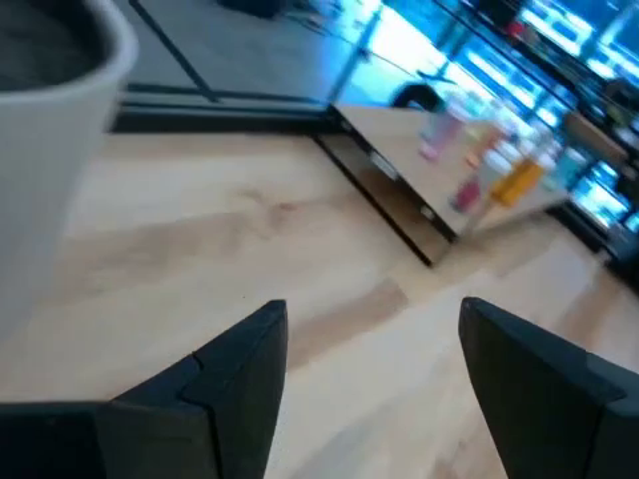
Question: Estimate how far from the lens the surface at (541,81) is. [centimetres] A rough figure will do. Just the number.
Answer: 280

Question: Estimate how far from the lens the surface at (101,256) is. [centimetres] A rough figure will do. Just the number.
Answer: 25

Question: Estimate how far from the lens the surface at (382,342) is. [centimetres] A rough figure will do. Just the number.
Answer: 31

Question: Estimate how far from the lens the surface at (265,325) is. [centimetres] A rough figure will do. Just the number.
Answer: 9

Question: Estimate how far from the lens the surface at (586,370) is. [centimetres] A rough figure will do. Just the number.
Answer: 7

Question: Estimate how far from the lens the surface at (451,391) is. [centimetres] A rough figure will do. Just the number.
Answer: 31

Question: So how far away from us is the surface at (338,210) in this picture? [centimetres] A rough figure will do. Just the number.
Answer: 40

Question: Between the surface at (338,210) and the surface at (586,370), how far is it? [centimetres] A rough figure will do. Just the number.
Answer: 34

